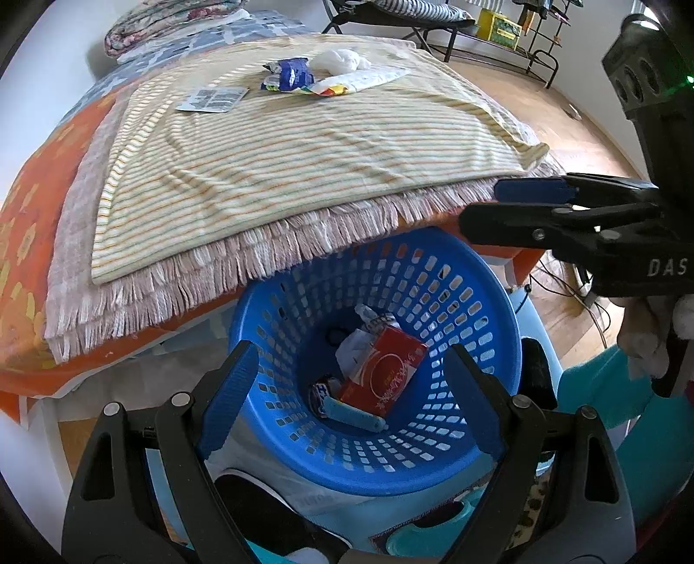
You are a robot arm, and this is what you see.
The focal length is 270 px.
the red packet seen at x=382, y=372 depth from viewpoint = 36.9 centimeters
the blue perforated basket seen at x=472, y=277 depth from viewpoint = 25.2 centimeters
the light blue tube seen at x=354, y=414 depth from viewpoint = 36.4 centimeters
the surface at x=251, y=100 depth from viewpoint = 24.4 centimeters
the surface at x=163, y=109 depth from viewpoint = 23.4 centimeters
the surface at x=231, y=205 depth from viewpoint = 17.4 centimeters
